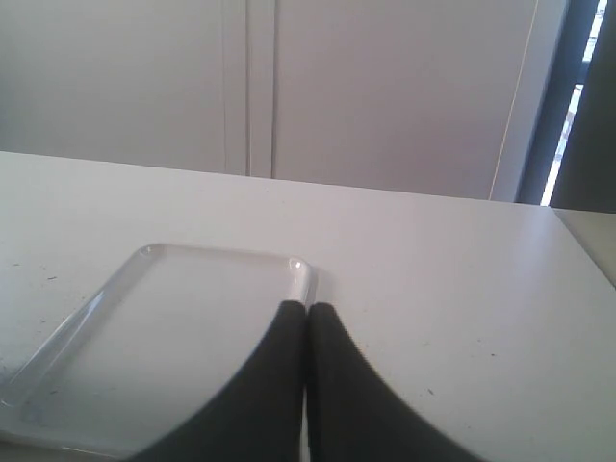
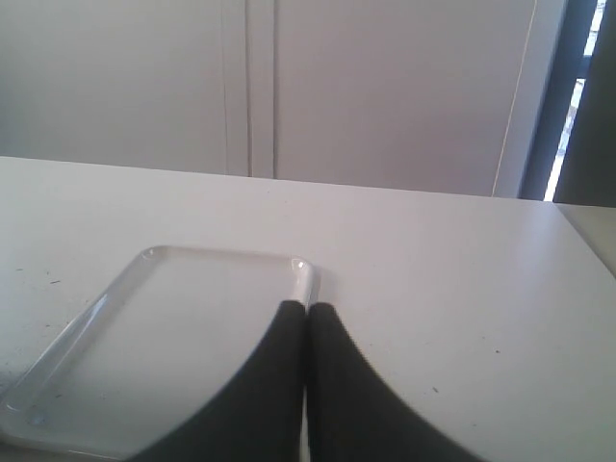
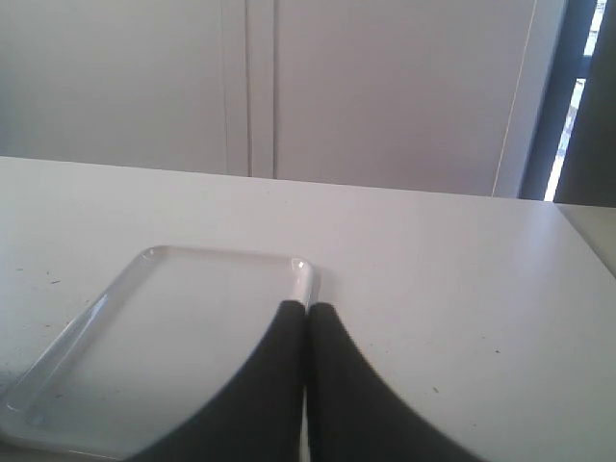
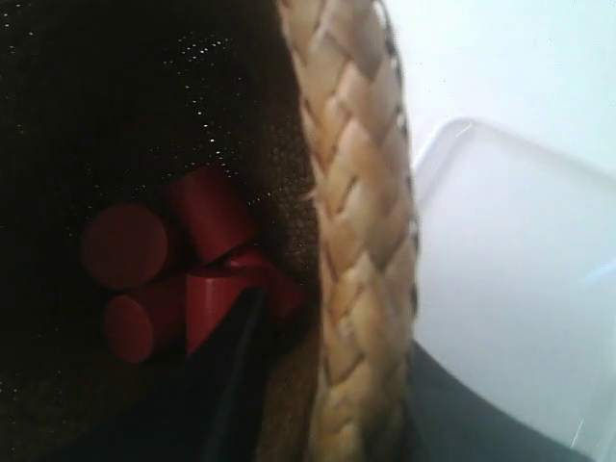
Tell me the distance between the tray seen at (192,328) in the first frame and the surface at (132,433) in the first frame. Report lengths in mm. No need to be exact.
110
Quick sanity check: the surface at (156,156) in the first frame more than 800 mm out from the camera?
Yes
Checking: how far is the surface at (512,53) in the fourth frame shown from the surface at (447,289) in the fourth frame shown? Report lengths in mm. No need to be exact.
237
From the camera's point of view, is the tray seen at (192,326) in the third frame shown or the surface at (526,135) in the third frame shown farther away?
surface at (526,135) in the third frame shown
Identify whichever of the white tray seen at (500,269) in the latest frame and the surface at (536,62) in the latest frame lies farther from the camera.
surface at (536,62) in the latest frame
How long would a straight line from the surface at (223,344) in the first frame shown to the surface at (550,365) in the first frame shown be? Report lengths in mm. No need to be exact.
276
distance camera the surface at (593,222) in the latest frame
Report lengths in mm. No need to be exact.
366
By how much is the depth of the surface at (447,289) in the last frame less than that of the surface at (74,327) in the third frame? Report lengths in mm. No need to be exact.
71
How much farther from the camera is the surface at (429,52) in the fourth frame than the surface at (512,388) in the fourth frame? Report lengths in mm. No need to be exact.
125
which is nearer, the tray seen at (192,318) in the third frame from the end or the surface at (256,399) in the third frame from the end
surface at (256,399) in the third frame from the end
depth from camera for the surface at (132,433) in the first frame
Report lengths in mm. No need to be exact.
324
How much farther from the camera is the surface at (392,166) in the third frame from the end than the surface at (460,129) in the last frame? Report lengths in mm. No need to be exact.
567
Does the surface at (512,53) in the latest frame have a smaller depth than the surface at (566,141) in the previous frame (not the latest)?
Yes
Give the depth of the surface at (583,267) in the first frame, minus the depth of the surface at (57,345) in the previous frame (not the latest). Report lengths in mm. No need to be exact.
151
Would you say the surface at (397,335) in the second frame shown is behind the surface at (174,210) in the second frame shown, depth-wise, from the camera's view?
No
